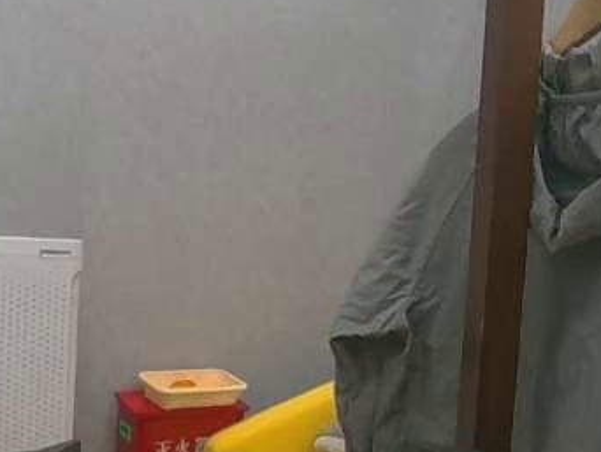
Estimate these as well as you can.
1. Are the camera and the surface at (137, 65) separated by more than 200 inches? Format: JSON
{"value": false}
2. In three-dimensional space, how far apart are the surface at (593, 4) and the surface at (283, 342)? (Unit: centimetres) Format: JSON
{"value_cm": 178.9}
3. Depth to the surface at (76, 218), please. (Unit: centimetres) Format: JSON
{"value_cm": 195.3}
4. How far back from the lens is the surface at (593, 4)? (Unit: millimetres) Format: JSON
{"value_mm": 676}
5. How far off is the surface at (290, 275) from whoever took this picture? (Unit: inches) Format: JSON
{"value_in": 92.4}
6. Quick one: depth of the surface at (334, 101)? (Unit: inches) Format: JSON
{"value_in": 95.4}
